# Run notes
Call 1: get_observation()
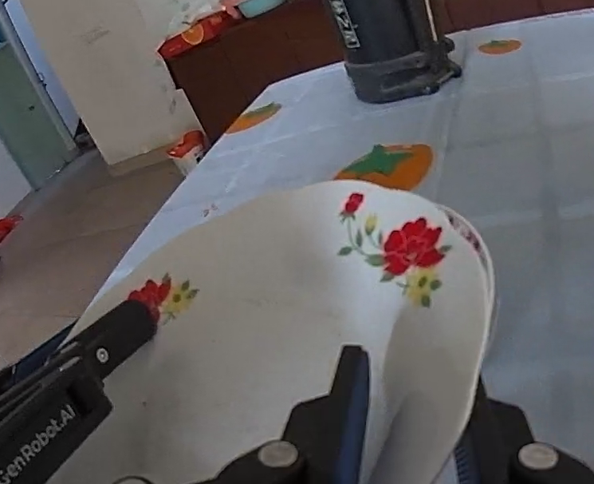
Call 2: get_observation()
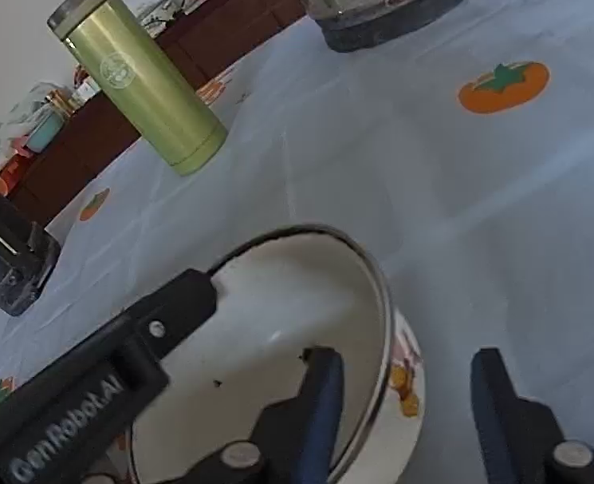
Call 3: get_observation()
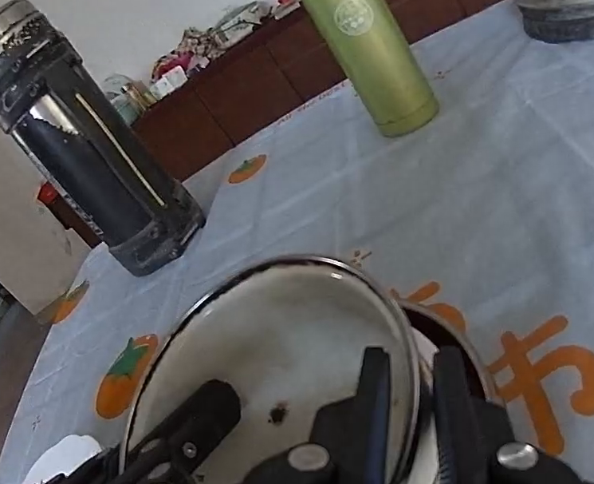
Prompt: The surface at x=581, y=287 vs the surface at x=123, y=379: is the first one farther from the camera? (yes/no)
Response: no

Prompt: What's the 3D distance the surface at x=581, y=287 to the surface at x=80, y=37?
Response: Best guess: 288.7 cm.

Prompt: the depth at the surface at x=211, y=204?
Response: Roughly 56.5 cm.

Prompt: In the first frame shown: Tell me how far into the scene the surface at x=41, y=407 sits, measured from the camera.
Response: It's about 11.0 cm away.

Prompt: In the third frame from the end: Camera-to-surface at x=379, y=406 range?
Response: 12.5 cm.

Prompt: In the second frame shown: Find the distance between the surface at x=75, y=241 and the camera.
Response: 53.9 cm, roughly.

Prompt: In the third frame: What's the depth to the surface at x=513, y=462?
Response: About 7.0 cm.

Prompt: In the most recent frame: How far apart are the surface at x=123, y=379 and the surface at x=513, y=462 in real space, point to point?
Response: I'd say 39.0 cm.

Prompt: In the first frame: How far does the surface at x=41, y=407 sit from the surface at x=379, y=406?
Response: I'd say 9.1 cm.

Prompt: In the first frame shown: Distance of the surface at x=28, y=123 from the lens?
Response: Around 514.6 cm.

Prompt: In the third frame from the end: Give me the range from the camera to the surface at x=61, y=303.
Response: I'd say 261.9 cm.

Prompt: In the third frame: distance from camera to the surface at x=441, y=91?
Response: That's 42.4 cm.

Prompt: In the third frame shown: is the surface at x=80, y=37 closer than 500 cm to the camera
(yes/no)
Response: yes

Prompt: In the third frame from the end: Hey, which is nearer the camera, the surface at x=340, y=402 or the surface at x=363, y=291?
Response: The surface at x=340, y=402 sits closer.

